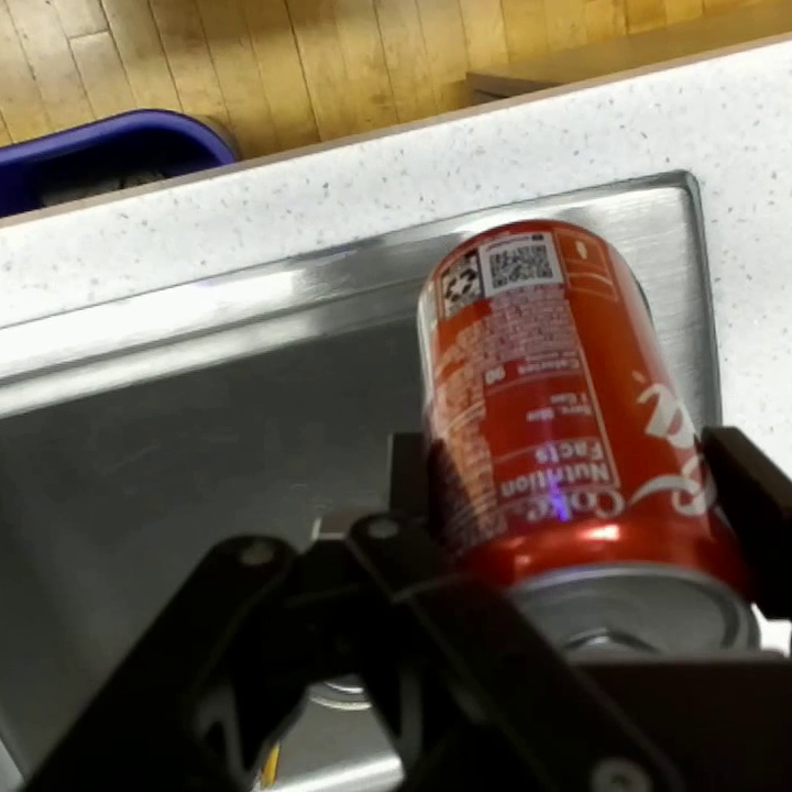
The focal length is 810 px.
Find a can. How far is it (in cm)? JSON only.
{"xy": [580, 518], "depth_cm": 12.1}
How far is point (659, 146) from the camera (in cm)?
36.0
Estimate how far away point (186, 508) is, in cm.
51.0
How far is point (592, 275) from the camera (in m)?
0.166
